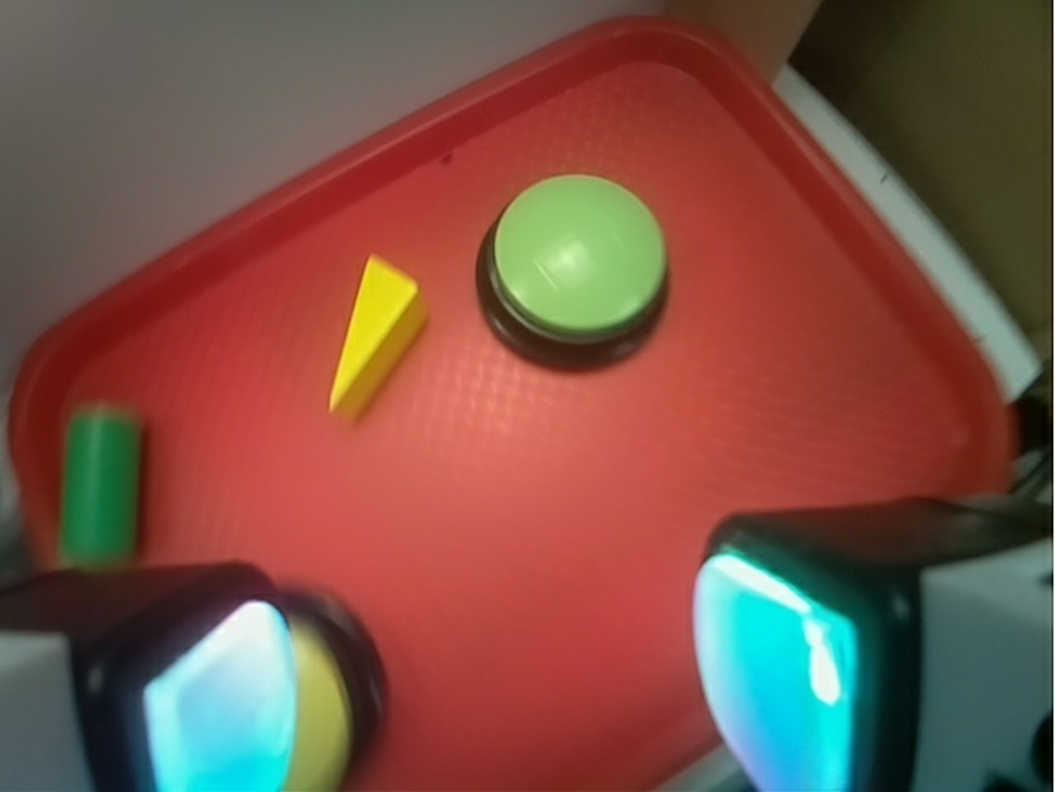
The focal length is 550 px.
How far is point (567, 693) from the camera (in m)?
0.22
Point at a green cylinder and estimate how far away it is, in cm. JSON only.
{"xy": [99, 482], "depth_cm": 21.2}
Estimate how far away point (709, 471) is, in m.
0.24
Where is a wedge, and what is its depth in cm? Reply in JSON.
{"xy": [375, 335], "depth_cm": 22.5}
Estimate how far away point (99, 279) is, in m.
0.24
